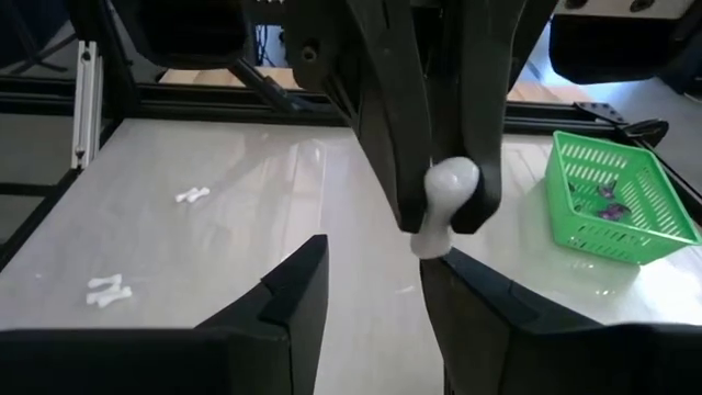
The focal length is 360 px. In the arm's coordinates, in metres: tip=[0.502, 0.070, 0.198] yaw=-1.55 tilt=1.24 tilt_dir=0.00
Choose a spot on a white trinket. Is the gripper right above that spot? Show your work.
White trinket: pixel (441, 203)
Going straight down, the gripper lands at: (383, 254)
Gap right in the picture ≈ 0.003 m
Gap up in the picture ≈ -0.025 m, after correcting for the viewing angle (in raw pixels, the point is above the landing spot)
Picture right, in the arm's axes = (cos(yaw), sin(yaw)) = (cos(-1.55), sin(-1.55)) = (0.021, -1.000)
Picture up, in the arm's axes = (-sin(yaw), cos(yaw)) = (1.000, 0.021)
Move = gap right · picture right + gap up · picture up = 0.003 · (0.021, -1.000) + (-0.025) · (1.000, 0.021) = (-0.025, -0.004) m
New position = tip + move = (0.502, 0.070) + (-0.025, -0.004) = (0.477, 0.066) m
Distance to move = √((-0.025)² + (-0.004)²) = 0.025 m
Lined up (within 0.02 m)? 0.025 ≥ 0.02, so no
